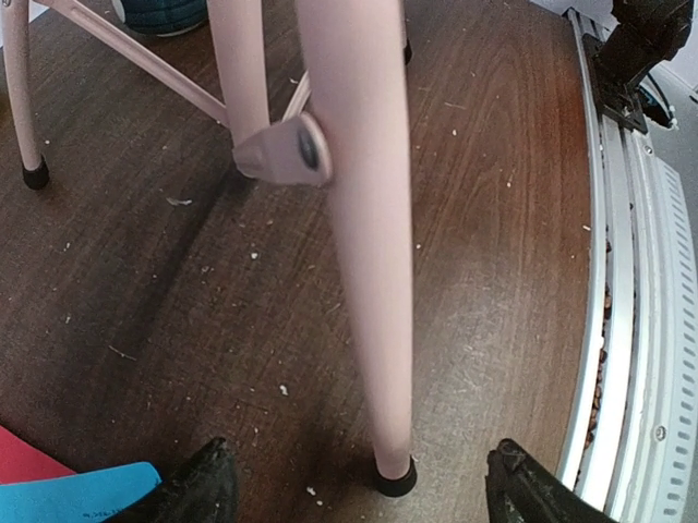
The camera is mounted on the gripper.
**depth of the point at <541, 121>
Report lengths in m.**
0.272

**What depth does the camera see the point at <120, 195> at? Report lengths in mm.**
196

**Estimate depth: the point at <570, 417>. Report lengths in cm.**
17.6

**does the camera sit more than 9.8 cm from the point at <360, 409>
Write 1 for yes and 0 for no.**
1

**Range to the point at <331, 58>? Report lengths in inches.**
1.6

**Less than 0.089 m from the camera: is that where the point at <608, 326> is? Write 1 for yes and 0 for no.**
0

